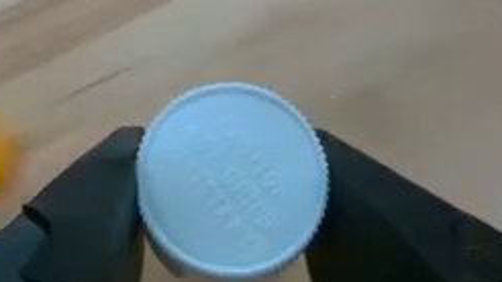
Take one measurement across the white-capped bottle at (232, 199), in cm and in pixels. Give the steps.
Real size ≈ 2.7 cm
Endpoints: (232, 82), (232, 278)
Apparent size = 278 - 82 = 196 px
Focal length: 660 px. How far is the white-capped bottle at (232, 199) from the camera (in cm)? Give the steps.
Depth = focal length * real size / apparent size = 660 * 2.7 / 196 = 9.1 cm
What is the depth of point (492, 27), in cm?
16.1
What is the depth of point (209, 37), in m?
0.170
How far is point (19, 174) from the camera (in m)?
0.162
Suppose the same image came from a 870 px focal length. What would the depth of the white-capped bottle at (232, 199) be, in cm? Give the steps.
Depth = focal length * real size / apparent size = 870 * 2.7 / 196 = 12.0 cm
